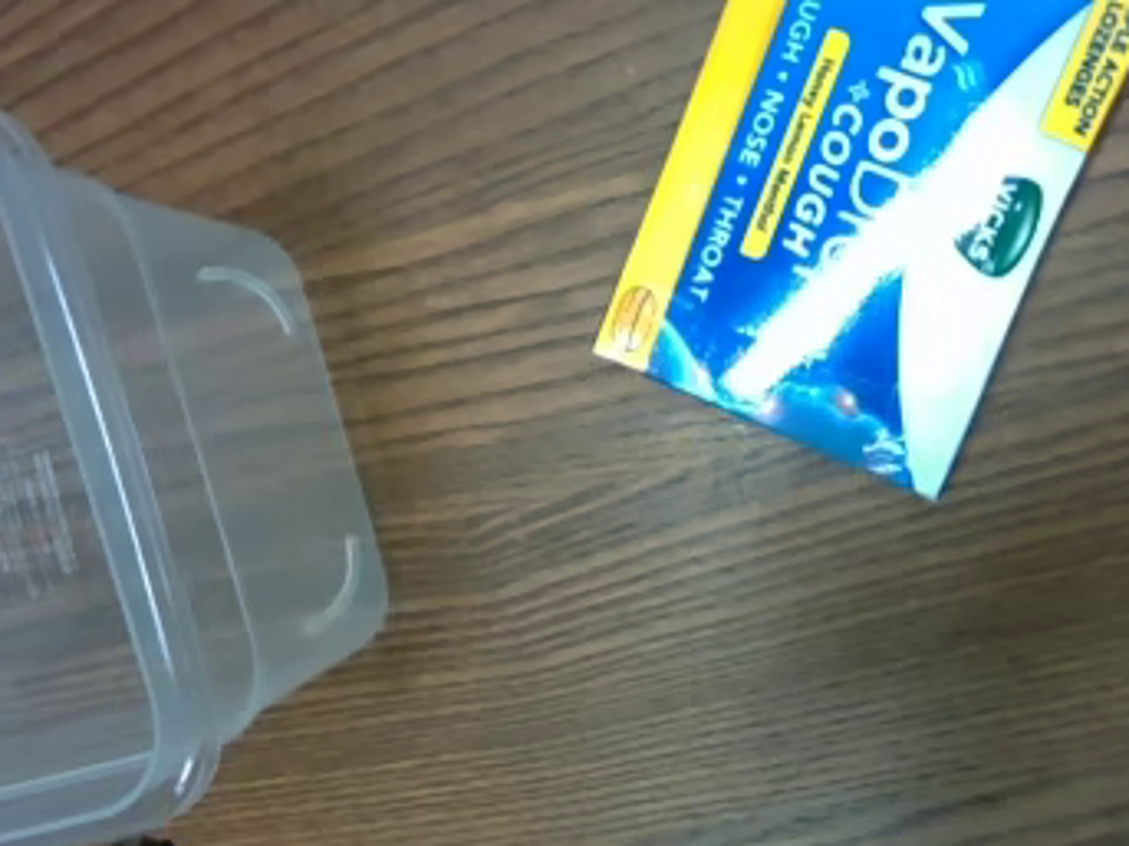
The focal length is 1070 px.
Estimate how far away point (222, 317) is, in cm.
23.1
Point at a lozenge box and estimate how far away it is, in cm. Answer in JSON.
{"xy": [929, 47], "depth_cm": 20.9}
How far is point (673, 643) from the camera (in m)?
0.267
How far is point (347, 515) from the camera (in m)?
0.266
